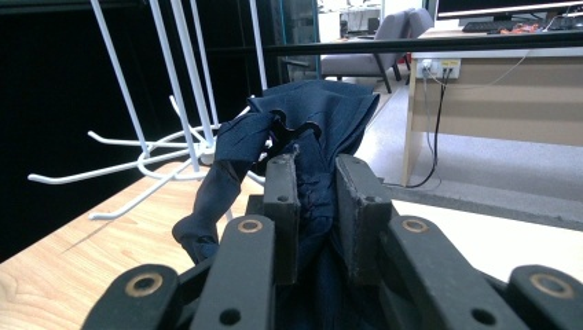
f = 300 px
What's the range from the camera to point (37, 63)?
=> 0.931m
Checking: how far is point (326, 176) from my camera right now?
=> 0.098m
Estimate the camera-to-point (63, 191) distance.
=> 1.051m
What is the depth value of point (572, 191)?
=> 1.429m
